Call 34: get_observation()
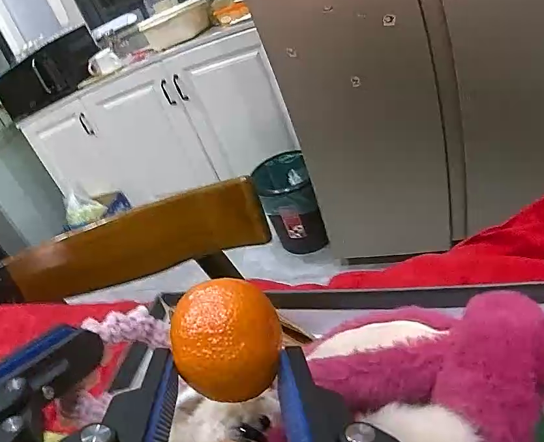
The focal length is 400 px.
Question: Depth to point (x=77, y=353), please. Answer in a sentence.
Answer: I'd say 14.1 cm.

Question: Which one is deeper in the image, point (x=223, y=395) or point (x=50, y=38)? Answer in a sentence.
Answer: I'd go with point (x=50, y=38).

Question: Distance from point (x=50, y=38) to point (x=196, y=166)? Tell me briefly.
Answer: Looks like 96.6 cm.

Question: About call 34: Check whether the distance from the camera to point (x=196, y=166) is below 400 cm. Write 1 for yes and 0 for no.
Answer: 1

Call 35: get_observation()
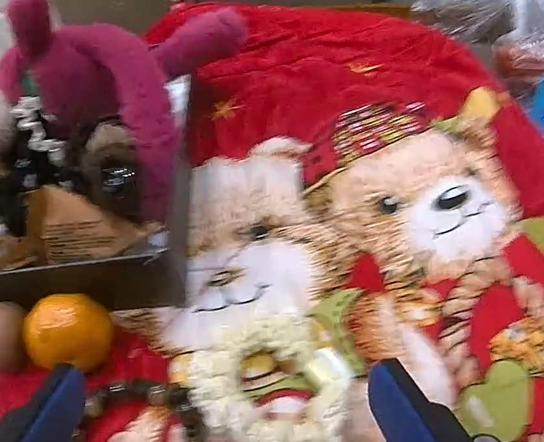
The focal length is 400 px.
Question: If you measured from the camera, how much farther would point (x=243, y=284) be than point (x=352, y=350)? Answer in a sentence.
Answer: I'd say 2.8 cm.

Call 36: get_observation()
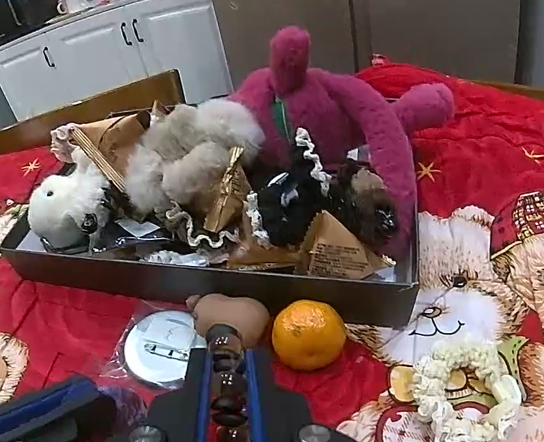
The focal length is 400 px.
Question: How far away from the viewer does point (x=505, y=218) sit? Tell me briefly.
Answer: About 26.8 cm.

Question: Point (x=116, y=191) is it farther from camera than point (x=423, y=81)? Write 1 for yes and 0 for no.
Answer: 0

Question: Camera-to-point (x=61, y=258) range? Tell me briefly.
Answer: 25.5 cm, roughly.

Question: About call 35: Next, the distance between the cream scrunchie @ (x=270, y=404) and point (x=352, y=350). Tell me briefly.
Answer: About 4.1 cm apart.

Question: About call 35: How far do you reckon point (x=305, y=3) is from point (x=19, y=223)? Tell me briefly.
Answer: About 107.7 cm apart.

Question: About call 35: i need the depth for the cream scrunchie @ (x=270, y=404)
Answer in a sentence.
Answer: It's roughly 14.8 cm from the lens.

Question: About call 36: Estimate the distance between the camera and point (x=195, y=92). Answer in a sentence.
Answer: Its depth is about 168.7 cm.

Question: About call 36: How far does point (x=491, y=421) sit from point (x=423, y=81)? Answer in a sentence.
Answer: That's roughly 33.5 cm.

